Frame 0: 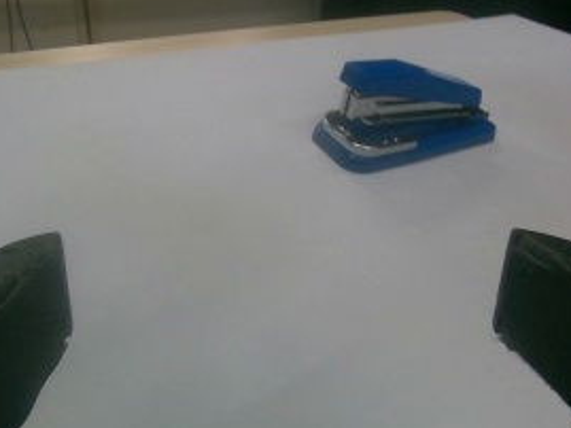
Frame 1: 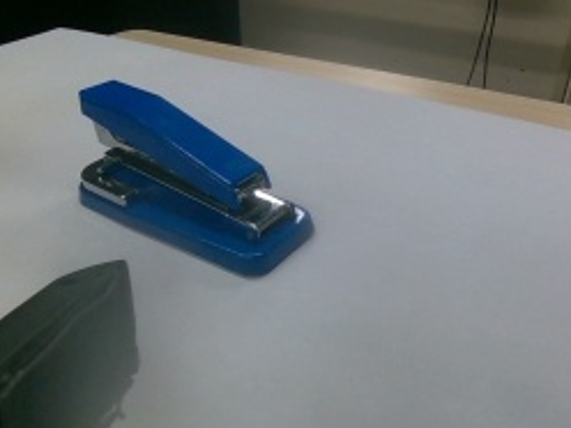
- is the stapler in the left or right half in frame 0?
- Right
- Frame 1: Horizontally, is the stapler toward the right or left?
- Left
